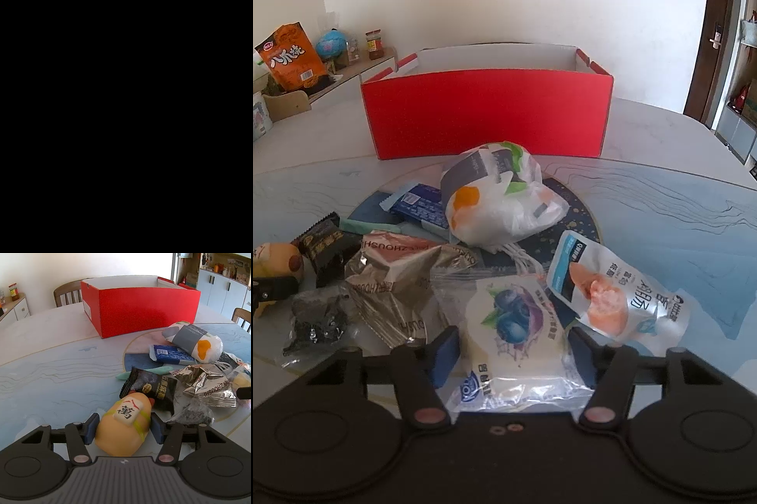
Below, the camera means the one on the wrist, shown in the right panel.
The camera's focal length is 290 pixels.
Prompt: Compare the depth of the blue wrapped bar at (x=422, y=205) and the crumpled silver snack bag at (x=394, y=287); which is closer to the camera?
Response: Looks like the crumpled silver snack bag.

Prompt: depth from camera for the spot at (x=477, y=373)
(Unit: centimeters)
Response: About 11.4 centimeters.

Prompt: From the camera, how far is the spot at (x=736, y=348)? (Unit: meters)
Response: 0.158 meters, roughly.

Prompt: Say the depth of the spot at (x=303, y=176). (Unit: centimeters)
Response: The depth is 33.1 centimeters.

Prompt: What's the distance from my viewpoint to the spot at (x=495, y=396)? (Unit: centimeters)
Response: Somewhere near 11.1 centimeters.

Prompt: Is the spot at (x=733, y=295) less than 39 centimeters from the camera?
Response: Yes

